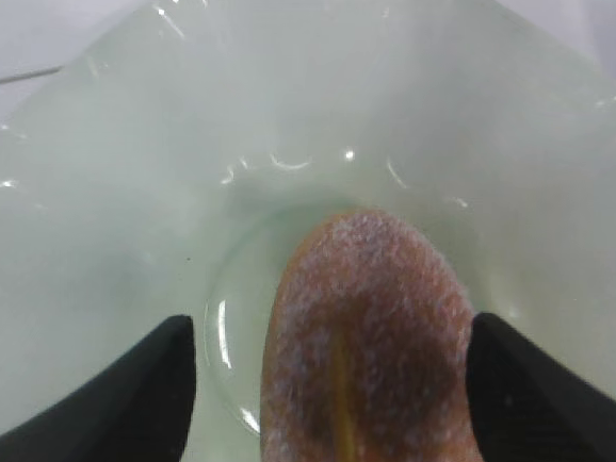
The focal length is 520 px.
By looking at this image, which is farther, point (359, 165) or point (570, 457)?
point (359, 165)

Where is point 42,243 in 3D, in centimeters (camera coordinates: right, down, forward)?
(-7.8, 0.3, 15.7)

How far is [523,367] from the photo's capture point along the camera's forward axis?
0.092 meters

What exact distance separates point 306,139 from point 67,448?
139 mm

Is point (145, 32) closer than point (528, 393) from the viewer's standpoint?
No

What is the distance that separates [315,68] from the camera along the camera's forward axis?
0.578ft

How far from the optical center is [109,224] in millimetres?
173

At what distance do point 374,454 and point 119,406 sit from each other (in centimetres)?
6.0

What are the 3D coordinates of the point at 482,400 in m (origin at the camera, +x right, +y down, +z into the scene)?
(0.036, 0.035, 0.109)

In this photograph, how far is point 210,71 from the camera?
0.167 m

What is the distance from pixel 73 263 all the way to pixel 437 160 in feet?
0.415

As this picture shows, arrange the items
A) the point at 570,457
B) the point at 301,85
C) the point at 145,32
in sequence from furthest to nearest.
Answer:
the point at 301,85 → the point at 145,32 → the point at 570,457

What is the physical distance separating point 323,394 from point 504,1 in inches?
6.90

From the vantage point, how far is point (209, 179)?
0.620ft

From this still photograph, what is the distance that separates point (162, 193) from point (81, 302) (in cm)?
4.3

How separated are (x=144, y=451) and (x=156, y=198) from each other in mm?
105

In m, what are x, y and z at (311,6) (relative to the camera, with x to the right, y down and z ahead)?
(0.001, -0.071, 0.164)

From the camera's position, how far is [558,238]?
0.564 feet

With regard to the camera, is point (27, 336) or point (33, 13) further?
point (33, 13)

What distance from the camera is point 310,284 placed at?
13.5 centimetres

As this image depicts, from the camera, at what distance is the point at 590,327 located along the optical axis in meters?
0.169

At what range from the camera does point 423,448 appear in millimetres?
120

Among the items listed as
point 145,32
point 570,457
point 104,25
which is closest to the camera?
point 570,457
